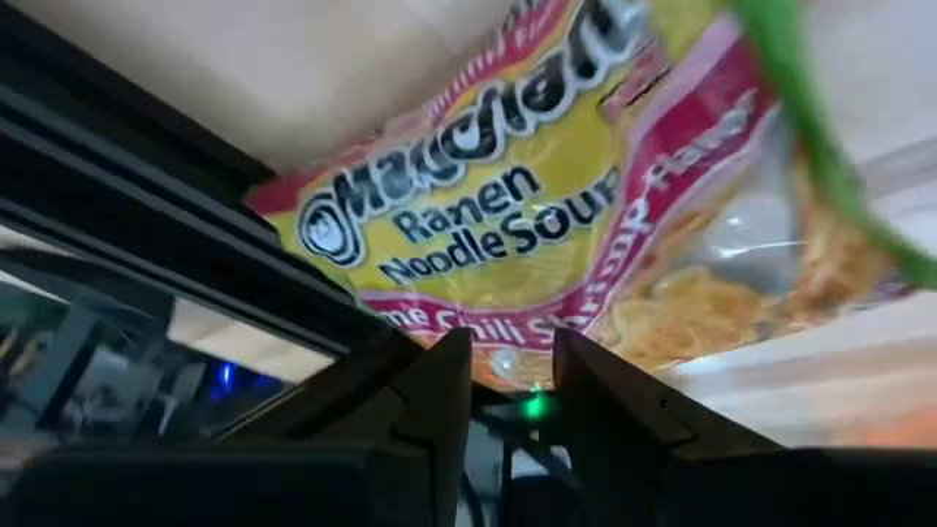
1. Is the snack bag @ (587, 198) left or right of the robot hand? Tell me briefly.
Relative to the end effector, the snack bag @ (587, 198) falls on the right.
